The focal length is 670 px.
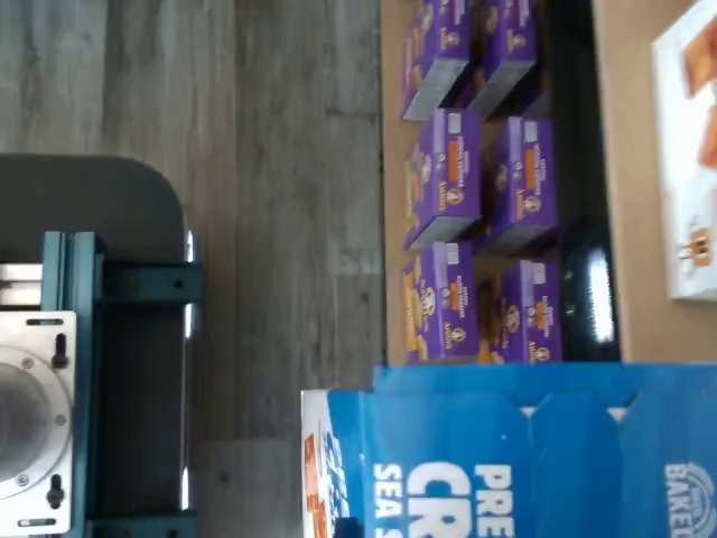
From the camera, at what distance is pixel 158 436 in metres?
0.666

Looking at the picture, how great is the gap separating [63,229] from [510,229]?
51.3 cm

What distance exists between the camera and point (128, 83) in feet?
3.493

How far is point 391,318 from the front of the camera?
3.244ft

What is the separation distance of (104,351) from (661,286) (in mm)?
529

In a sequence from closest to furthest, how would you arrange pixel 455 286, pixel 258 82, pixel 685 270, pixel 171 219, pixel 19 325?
pixel 685 270
pixel 19 325
pixel 171 219
pixel 455 286
pixel 258 82

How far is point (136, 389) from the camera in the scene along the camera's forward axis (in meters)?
0.670

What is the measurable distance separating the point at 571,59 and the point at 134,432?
1.697ft

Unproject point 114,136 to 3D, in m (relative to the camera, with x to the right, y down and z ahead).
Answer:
(-0.390, -0.223, 1.046)

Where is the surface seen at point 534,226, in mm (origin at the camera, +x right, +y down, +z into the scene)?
(206, -67, 835)

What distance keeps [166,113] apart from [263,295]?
1.068 feet

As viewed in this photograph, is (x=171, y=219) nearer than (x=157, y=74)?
Yes

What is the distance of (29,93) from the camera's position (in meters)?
1.038

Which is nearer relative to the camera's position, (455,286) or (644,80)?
(644,80)

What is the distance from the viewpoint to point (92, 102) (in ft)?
3.446

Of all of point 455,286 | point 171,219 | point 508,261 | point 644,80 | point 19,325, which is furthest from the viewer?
point 508,261

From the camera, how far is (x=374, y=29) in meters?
1.146

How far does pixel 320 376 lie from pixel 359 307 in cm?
12.1

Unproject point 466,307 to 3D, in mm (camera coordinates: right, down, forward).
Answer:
(116, 31, 793)

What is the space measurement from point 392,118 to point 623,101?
718 mm

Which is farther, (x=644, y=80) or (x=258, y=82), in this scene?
(x=258, y=82)

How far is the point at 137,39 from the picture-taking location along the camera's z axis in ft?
3.543

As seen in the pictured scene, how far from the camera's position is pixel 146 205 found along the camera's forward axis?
695 millimetres
